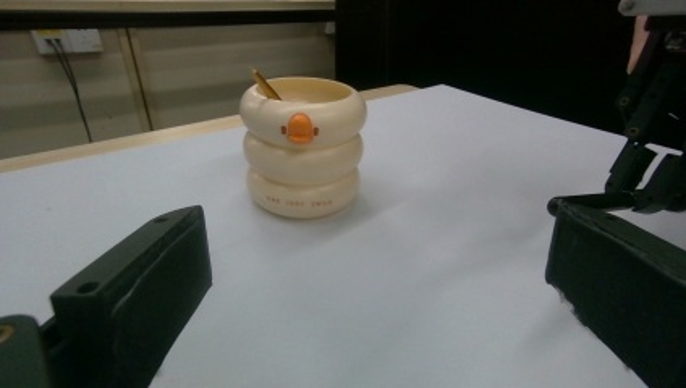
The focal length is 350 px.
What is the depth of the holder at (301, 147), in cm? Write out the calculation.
Actual size ≈ 9.7 cm
Edges: (243, 141), (362, 153)
Size in the image = √((362 - 243)² + (153 - 141)²) = 120 px
Distance from the camera = focal length · actual size / size in the image = 350 · 9.7 / 120 = 28.3 cm
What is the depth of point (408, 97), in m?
0.622
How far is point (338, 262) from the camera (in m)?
0.257
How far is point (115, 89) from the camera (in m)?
1.247
